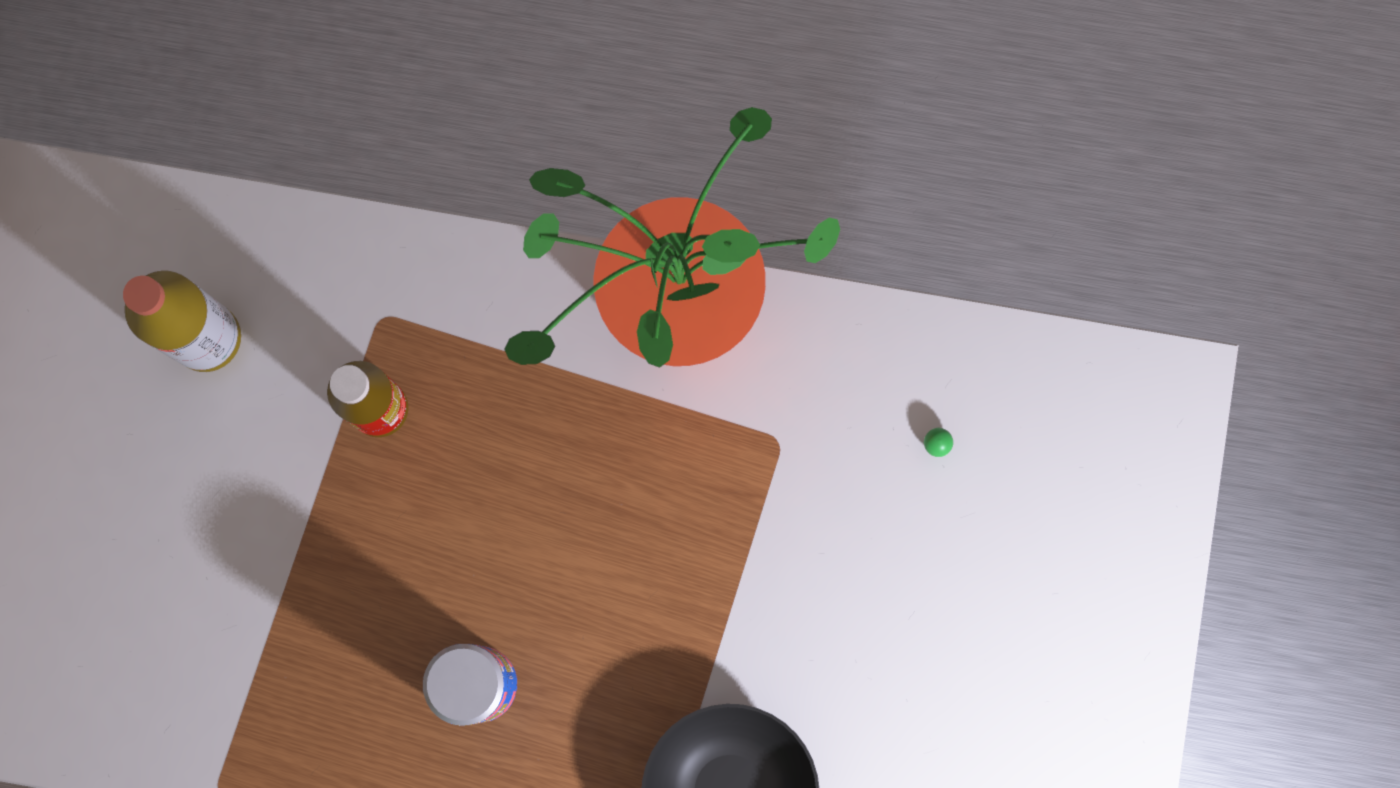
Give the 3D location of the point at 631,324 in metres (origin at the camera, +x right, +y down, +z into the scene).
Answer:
(-0.057, -0.058, 1.658)

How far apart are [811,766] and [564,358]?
0.421 m

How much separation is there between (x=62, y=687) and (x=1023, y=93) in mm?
1447

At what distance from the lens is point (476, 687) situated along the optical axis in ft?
5.327

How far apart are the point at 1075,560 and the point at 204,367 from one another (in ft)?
2.584

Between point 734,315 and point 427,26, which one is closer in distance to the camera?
point 734,315

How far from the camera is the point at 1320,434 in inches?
99.43

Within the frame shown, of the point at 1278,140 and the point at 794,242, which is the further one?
the point at 1278,140

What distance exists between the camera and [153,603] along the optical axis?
175.8cm

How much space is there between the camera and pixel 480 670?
1626 millimetres

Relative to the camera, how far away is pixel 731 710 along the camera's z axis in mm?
1698

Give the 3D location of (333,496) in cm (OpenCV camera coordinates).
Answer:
(-32.5, 9.1, 177.0)

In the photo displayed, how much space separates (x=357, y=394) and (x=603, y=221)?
982 mm

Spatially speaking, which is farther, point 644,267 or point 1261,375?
point 1261,375

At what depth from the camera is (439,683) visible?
5.330ft

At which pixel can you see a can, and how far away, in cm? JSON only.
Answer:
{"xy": [469, 684], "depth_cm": 162.4}

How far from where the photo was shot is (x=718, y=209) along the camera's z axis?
5.484ft

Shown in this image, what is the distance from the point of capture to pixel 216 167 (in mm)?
2587
